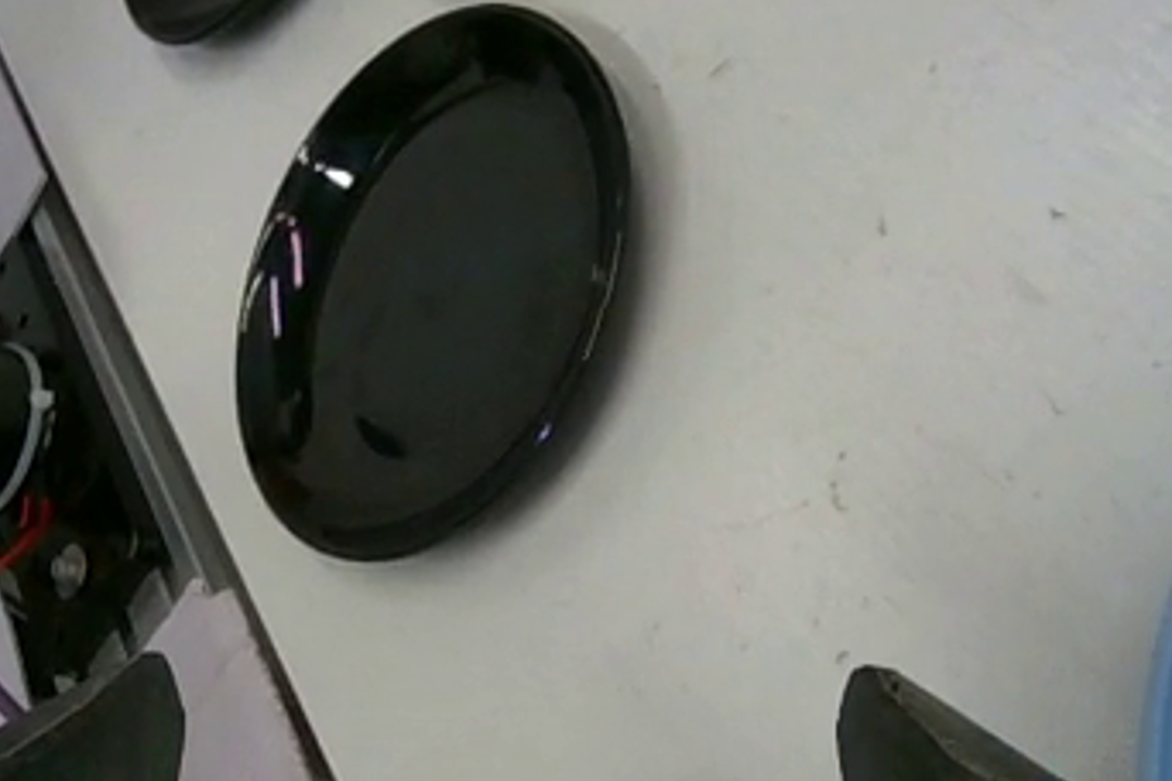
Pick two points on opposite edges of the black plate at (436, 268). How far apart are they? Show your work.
True size ≈ 14.8 cm
Edges: (340, 556), (523, 10)
Size in the image = √((523 − 340)² + (556 − 10)²) = 576 px
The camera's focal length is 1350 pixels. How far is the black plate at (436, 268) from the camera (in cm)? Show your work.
Distance = focal length × true size ÷ size in the image = 1350 × 14.8 ÷ 576 = 34.7 cm
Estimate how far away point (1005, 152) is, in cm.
26.1
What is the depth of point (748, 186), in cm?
30.4
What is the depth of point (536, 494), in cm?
33.2
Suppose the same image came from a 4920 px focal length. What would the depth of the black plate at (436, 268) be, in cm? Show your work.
Distance = focal length × true size ÷ size in the image = 4920 × 14.8 ÷ 576 = 126.4 cm
